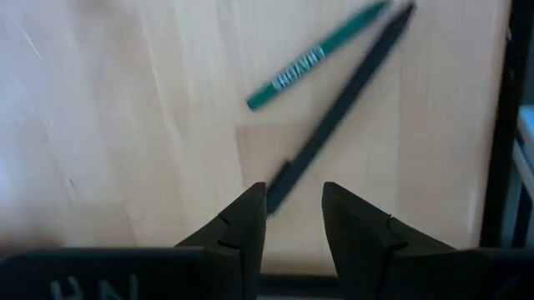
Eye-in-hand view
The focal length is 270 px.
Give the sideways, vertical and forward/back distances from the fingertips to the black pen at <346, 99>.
right: 1.3 inches; up: 1.3 inches; forward: 2.1 inches
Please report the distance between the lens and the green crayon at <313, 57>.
5.8 inches
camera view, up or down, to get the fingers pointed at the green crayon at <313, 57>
up
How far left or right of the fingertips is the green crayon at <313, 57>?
right: 0.5 inches
